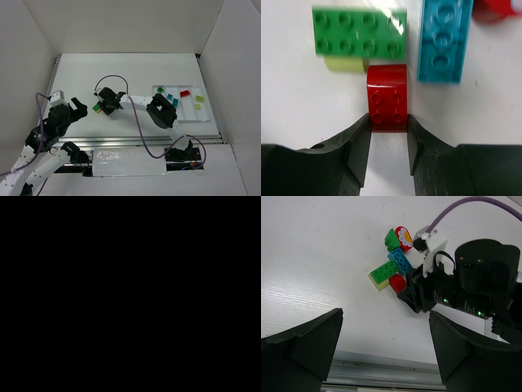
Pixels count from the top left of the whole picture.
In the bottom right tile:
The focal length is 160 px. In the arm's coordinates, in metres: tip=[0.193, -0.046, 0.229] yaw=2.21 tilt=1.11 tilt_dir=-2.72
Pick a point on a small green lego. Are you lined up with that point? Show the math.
Small green lego: at (391, 240)
Where the gripper would land if it went straight down: (349, 320)
Error right in the image ≈ 0.085 m
Error up in the image ≈ 0.193 m
Image right, in the arm's axes = (cos(yaw), sin(yaw)) = (cos(2.21), sin(2.21)) = (-0.597, 0.803)
Image up, in the arm's axes = (-sin(yaw), cos(yaw)) = (-0.803, -0.597)
Move = error right × image right + error up × image up = 0.085 × (-0.597, 0.803) + 0.193 × (-0.803, -0.597) = (-0.206, -0.047) m
Goal = tip + move = (0.193, -0.046) + (-0.206, -0.047) = (-0.013, -0.093) m
Length of the move = √((-0.206)² + (-0.047)²) = 0.211 m
Lined up (within 0.02 m)? 0.211 ≥ 0.02, so no
